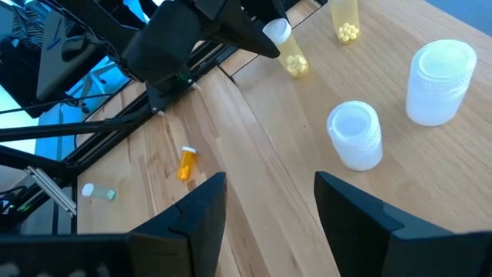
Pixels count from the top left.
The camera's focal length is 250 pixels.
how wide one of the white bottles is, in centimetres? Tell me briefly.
roughly 3.0 centimeters
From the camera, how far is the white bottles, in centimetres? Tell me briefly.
Maybe 16.1 centimeters.
